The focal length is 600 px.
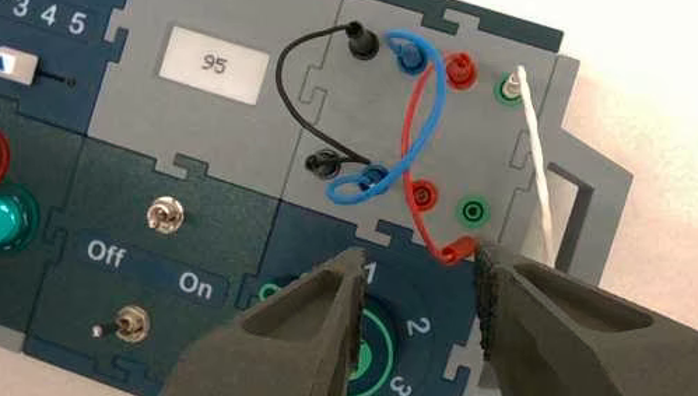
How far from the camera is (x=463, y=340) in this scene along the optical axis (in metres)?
0.268

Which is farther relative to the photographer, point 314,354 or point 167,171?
point 167,171

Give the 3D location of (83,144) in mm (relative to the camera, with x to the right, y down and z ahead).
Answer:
(-127, -26, 290)

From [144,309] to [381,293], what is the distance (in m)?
0.113

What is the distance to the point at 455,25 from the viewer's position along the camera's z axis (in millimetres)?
261

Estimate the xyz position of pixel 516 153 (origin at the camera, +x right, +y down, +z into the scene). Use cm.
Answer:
(7.5, -2.0, 26.0)

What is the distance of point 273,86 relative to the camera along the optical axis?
0.906 feet

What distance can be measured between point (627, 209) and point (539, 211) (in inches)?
1.76

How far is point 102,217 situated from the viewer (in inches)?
11.44

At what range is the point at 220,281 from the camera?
0.930ft

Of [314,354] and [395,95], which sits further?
[395,95]

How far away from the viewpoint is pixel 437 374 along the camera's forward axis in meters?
0.271

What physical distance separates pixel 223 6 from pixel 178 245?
0.114m

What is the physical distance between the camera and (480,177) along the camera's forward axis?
264 mm

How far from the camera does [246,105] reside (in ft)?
0.914

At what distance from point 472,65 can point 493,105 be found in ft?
0.068

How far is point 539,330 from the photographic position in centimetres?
9.7

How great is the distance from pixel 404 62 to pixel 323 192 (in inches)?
2.73

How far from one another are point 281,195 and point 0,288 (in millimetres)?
147

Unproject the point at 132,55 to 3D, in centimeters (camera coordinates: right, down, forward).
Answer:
(-10.3, -6.8, 28.5)

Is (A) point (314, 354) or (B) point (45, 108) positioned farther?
(B) point (45, 108)
